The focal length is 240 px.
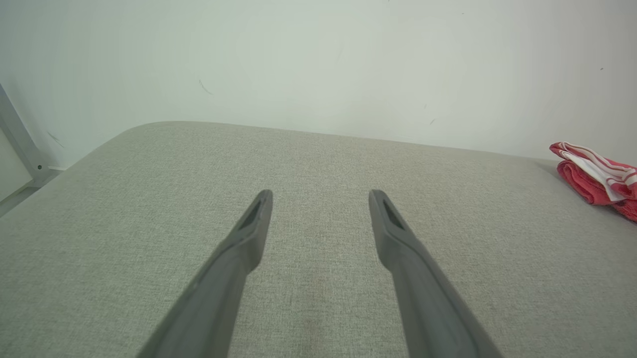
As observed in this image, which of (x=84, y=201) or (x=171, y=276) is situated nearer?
(x=171, y=276)

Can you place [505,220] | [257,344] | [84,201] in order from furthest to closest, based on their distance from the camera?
[505,220] > [84,201] > [257,344]

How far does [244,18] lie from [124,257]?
48.0 centimetres

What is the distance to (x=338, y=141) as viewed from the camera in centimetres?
41.5

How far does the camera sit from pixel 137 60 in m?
0.525

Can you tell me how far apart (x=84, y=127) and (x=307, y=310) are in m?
0.774

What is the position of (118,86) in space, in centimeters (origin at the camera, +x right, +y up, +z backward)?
(-46.8, 20.1, -55.5)

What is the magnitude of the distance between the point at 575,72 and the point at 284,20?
2.250 ft

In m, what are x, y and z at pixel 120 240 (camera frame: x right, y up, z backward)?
(-0.175, -0.063, -0.210)

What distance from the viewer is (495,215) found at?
0.279m

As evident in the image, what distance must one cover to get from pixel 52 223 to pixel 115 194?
5.8 cm

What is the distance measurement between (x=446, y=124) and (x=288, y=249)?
1.833ft

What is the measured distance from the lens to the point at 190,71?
1.765 ft

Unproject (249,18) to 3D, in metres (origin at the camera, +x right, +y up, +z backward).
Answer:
(-0.134, 0.312, -0.483)

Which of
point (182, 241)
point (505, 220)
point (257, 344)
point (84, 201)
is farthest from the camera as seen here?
point (505, 220)

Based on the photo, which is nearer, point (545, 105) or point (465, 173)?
point (465, 173)

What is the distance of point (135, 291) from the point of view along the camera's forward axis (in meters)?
0.176

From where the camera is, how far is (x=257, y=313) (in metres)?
0.173

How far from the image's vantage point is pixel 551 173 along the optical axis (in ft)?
1.355

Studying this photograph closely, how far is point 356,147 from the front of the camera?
0.398 meters

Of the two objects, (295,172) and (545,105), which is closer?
(295,172)

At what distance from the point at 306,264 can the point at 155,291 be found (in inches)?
4.61

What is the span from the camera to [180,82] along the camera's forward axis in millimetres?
549
